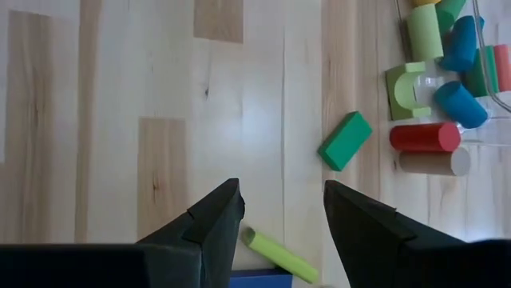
If x were measured rightward from the left edge, which of the light green arch block at column 407, row 109 and the image centre would have the higher x, the object or the centre?
Answer:
The object.
Scanning this photo from top to bottom, which of the light green arch block at column 407, row 109 or the light green cylinder at column 423, row 23 do you reach last?
Answer:
The light green arch block.
Reading the camera's view from left to right, is the gripper reached before the light green arch block at column 407, row 109?
Answer:
Yes.
If you had to nudge the light green cylinder at column 423, row 23 into the gripper's reach, which direction, right or left, in the camera frame would you nudge it?
Answer:
Left.
